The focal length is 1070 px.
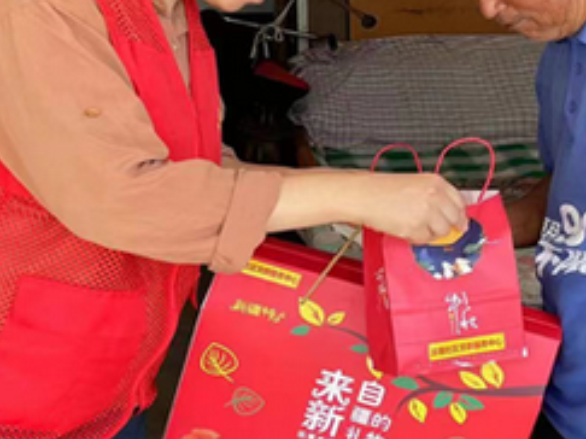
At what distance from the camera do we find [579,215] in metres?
1.51

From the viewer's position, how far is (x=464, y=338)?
1.40 metres

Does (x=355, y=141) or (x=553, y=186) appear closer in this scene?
(x=553, y=186)

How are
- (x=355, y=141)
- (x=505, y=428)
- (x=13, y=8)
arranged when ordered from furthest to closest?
1. (x=355, y=141)
2. (x=505, y=428)
3. (x=13, y=8)

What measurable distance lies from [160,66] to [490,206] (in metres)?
0.47

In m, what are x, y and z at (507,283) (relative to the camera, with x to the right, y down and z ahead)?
(0.28, 0.08, 1.40)

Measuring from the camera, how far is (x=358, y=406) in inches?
61.9

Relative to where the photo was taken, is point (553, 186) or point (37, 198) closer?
point (37, 198)

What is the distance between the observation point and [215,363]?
1604mm

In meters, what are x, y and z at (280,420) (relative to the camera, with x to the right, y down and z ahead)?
(-0.02, 0.29, 1.61)

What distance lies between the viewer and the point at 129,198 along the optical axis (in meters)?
1.19

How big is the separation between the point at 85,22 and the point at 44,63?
0.08m

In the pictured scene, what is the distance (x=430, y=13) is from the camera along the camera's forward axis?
5290 mm

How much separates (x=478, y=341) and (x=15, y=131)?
642 millimetres

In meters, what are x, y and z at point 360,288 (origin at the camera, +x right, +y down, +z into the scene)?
(0.10, 0.10, 1.53)

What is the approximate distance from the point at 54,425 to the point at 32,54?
1.64ft

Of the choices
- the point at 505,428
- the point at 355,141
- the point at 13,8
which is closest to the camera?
the point at 13,8

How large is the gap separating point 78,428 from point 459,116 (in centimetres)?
285

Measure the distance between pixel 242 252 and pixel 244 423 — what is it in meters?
0.47

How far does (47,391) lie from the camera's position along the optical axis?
4.56 feet

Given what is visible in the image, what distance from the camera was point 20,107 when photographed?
1.19m

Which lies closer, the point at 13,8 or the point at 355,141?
the point at 13,8

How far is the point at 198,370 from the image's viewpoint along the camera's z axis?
1.62m
